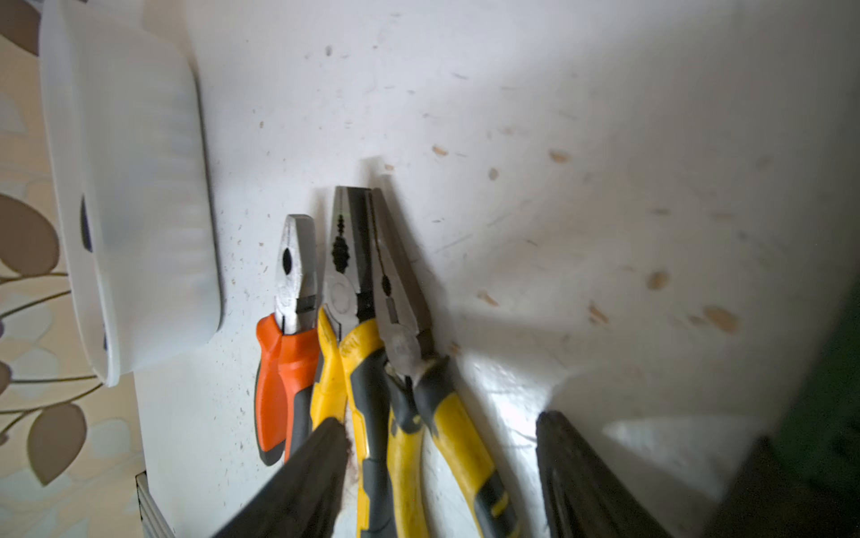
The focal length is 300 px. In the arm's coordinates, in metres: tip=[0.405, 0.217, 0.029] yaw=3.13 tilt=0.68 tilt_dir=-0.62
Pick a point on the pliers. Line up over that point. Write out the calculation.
Pliers: pixel (285, 329)
Spot straight below the gripper: (457, 416)
Offset right in the image ≈ -0.103 m
Offset up in the image ≈ 0.012 m
Image right, in the arm's axes = (cos(yaw), sin(yaw)) = (cos(3.13), sin(3.13)) = (-1.000, 0.012)
Image up, in the arm's axes = (-sin(yaw), cos(yaw)) = (-0.012, -1.000)
Move = offset right * image right + offset up * image up = -0.103 * (-1.000, 0.012) + 0.012 * (-0.012, -1.000) = (0.103, -0.013) m
Target = tip + move = (0.405, 0.217) + (0.103, -0.013) = (0.508, 0.204) m
Distance to move = sqrt(0.103^2 + (-0.013)^2) = 0.104 m
Already lined up (within 0.02 m)? 0.104 >= 0.02, so no
